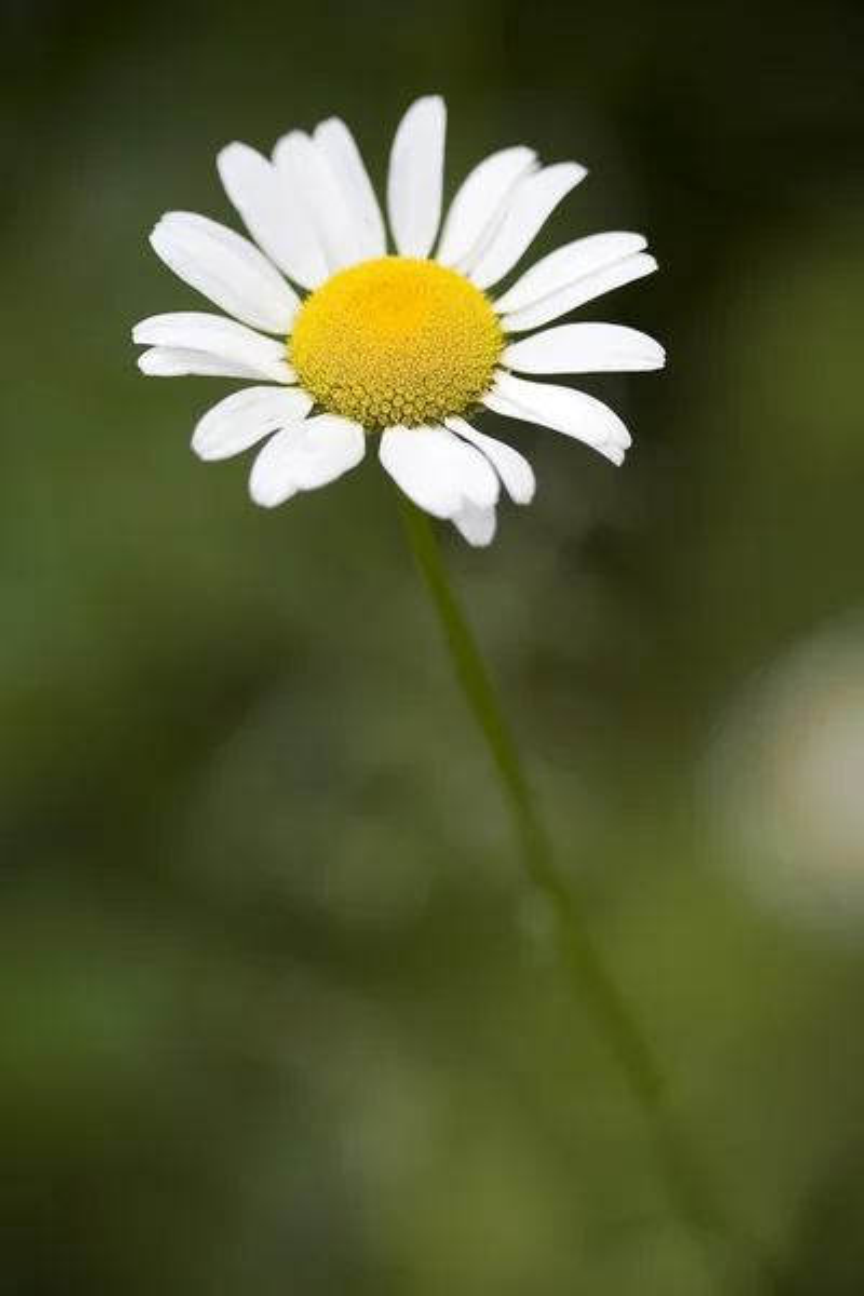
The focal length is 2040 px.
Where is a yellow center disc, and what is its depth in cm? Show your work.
Pixel: (396, 344)
Endpoints: (290, 346), (502, 340)
Apparent span = sqrt((502 - 290)^2 + (346 - 340)^2) = 212 px
Real span: about 1.6 cm
Distance = focal length * real span / apparent span = 2040 * 1.6 / 212 = 15.4 cm
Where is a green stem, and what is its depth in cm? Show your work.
Pixel: (564, 906)
Endpoints: (402, 497), (713, 1236)
Apparent span = sqrt((713 - 402)^2 + (1236 - 497)^2) = 802 px
Real span: about 7.0 cm
Distance = focal length * real span / apparent span = 2040 * 7.0 / 802 = 17.8 cm
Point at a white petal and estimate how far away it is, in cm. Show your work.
Pixel: (417, 178)
Endpoints: (409, 255), (430, 96)
Apparent span = sqrt((430 - 409)^2 + (255 - 96)^2) = 160 px
Real span: about 1.4 cm
Distance = focal length * real span / apparent span = 2040 * 1.4 / 160 = 17.9 cm
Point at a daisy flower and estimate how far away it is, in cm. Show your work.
Pixel: (392, 318)
Endpoints: (137, 327), (659, 353)
Apparent span = sqrt((659 - 137)^2 + (353 - 327)^2) = 523 px
Real span: about 4.0 cm
Distance = focal length * real span / apparent span = 2040 * 4.0 / 523 = 15.6 cm
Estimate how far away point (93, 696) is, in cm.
23.4
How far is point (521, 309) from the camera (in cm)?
16.3
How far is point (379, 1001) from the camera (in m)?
0.233
